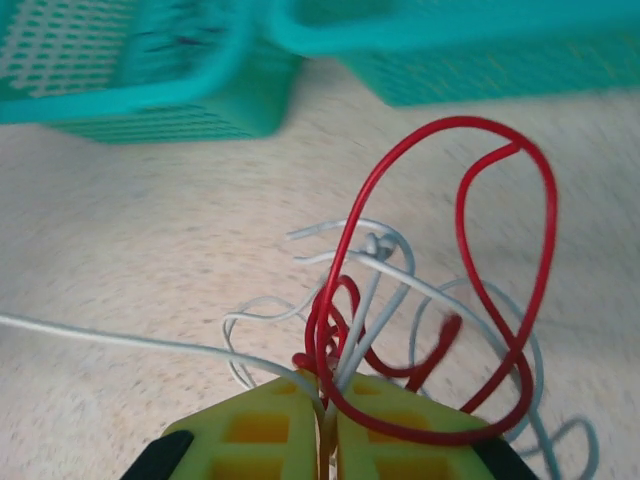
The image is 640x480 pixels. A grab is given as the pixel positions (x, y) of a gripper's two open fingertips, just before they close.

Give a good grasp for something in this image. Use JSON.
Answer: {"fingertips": [[418, 117], [450, 200]]}

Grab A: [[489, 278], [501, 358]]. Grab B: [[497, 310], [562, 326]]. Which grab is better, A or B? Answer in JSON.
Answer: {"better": "B", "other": "blocked"}

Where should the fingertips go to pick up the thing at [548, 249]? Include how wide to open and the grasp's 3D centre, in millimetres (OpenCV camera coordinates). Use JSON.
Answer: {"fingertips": [[518, 265], [545, 370]], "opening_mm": 51, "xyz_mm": [102, 35, 189]}

